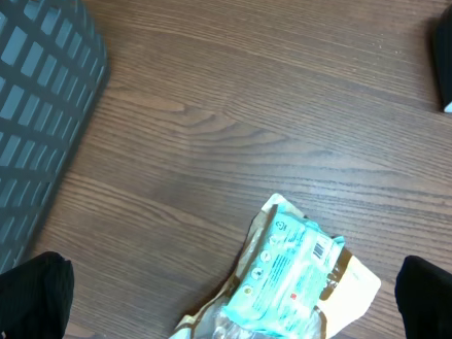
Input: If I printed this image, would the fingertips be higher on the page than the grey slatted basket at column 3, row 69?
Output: No
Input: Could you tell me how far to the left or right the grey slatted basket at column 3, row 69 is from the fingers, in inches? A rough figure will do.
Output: Left by 6in
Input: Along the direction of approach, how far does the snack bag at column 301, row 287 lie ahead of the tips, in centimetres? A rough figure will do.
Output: 17cm
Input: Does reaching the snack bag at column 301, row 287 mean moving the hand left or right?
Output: Right
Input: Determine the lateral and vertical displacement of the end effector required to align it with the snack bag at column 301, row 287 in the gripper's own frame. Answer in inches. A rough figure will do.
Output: Right by 3in, down by 8in
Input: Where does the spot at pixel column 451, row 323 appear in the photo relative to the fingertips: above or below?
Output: Below
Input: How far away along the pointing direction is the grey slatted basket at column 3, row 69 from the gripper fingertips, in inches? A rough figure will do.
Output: 6in
